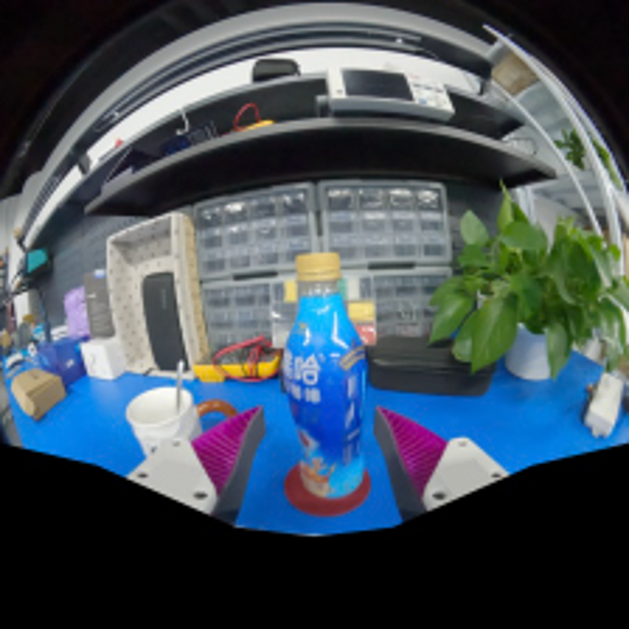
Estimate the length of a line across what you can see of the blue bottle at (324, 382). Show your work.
Physical span ≈ 5.3 cm
Opposite edges: (284, 384), (363, 382)
Apparent span = √((363 - 284)² + (384 - 382)²) = 79 px
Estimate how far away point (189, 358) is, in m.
0.45
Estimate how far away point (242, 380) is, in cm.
43.4
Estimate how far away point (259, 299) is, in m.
0.51
